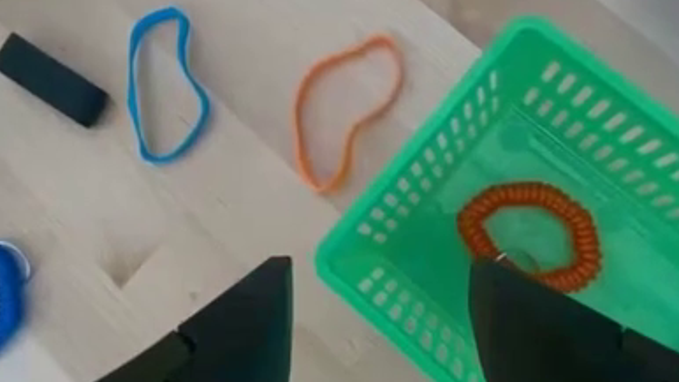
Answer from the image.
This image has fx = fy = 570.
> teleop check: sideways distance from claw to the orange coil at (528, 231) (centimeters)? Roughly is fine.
About 7 centimeters right.
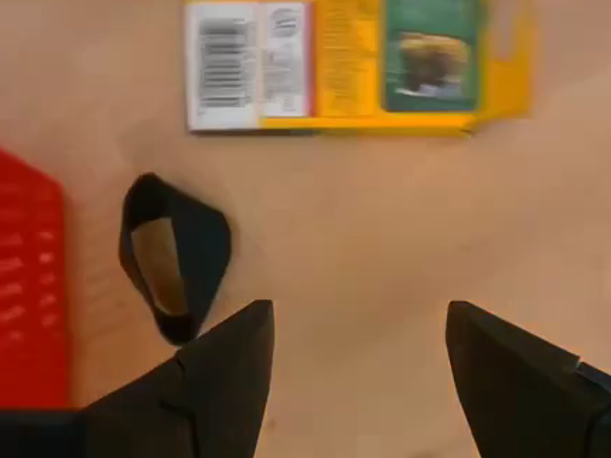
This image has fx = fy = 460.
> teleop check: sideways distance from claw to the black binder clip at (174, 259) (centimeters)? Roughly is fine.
About 6 centimeters left.
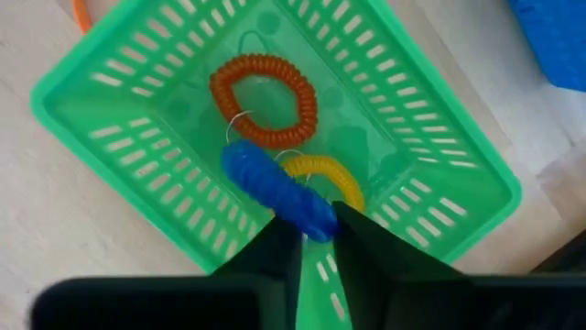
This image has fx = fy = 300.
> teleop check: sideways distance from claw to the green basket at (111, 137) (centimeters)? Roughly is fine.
About 8 centimeters left.
